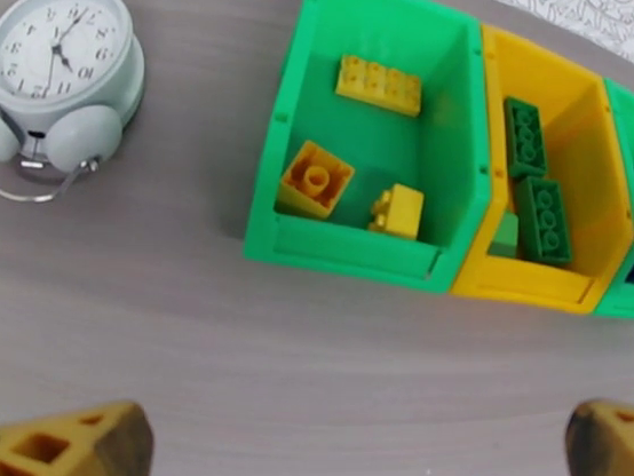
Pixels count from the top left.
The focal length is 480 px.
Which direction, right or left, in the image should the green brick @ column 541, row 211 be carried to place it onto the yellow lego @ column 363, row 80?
Left.

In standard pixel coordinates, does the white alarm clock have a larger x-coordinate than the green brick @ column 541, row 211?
No.

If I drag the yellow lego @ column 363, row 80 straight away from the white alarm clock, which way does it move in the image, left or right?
Right.

